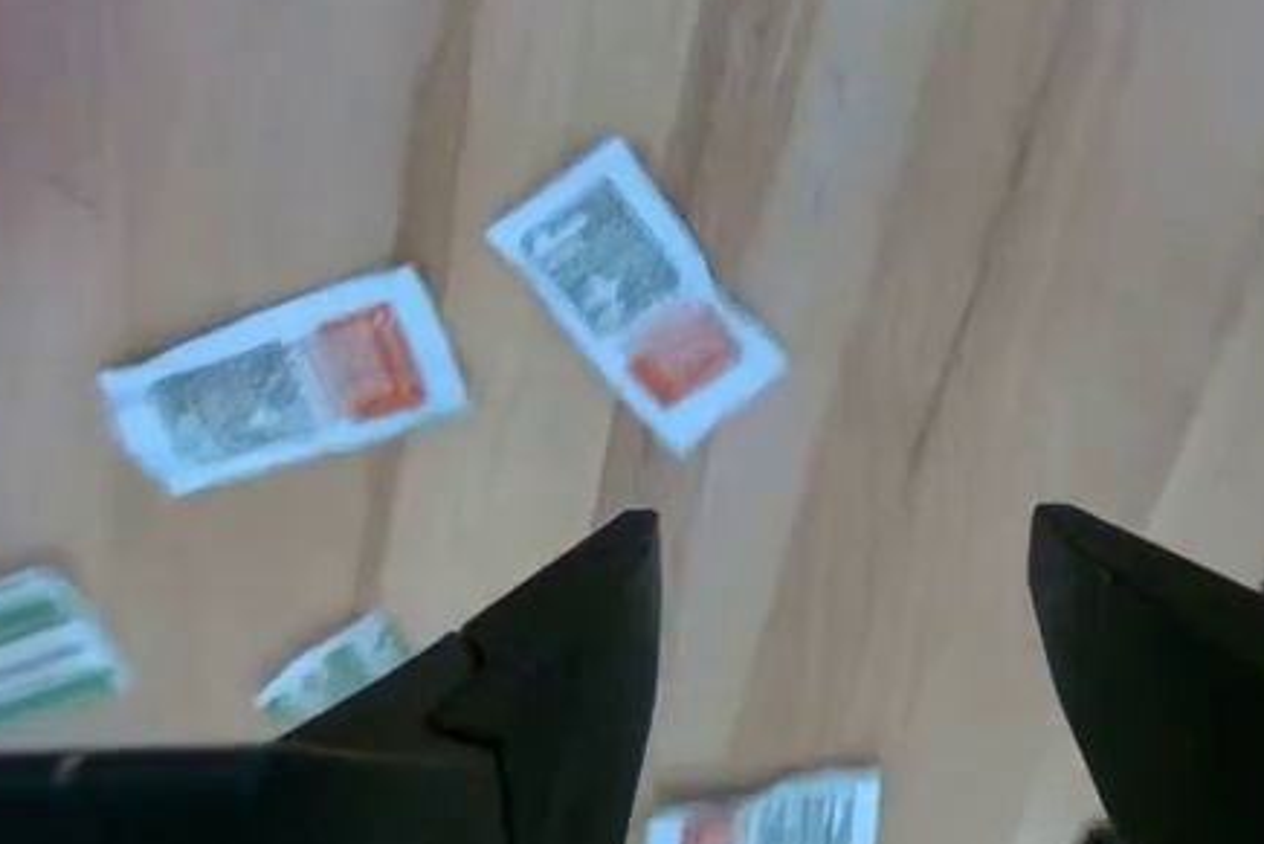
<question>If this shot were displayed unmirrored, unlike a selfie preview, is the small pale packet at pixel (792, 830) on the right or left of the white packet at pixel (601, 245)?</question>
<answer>Right</answer>
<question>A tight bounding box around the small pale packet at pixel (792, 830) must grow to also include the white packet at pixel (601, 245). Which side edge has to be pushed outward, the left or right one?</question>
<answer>Left</answer>
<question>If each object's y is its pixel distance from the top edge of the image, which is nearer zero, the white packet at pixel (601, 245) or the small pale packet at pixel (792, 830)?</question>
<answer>The white packet</answer>
